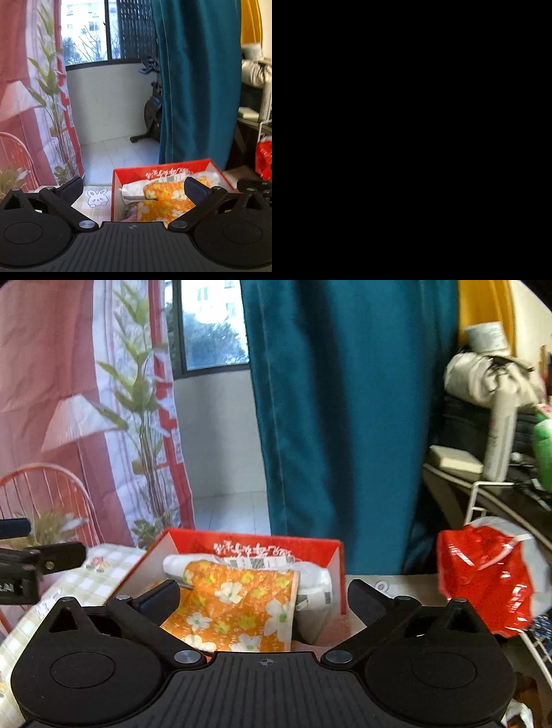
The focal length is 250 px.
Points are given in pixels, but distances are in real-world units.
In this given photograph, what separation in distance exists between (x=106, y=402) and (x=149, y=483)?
343mm

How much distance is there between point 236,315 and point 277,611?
2170mm

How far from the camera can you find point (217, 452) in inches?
78.44

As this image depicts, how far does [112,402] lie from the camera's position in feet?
2.063

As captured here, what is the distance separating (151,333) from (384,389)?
86.5 cm

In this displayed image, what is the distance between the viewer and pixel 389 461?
1.171 feet

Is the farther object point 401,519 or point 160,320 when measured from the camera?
point 160,320

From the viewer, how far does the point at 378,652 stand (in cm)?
5.5

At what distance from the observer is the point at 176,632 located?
10.08 inches

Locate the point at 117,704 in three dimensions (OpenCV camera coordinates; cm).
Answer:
(-3.0, 3.7, 3.6)

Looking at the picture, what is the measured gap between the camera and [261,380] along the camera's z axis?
369 mm

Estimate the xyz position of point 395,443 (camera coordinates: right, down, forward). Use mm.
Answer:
(198, -116, 337)

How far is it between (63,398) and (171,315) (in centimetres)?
169.6

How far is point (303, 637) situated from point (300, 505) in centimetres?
24.9

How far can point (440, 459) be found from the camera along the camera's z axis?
343 mm

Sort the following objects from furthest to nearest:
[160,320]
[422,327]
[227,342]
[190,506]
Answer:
[227,342] → [190,506] → [160,320] → [422,327]

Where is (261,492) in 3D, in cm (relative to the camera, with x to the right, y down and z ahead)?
(-1.5, -23.8, 214.2)

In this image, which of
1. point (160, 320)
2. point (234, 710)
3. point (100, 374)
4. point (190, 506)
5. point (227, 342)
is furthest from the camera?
point (227, 342)

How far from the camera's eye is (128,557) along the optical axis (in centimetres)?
58.6

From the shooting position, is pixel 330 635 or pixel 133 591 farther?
pixel 133 591

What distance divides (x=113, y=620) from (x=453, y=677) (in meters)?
0.101

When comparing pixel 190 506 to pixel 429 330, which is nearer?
pixel 429 330

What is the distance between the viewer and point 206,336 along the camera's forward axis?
5.335ft
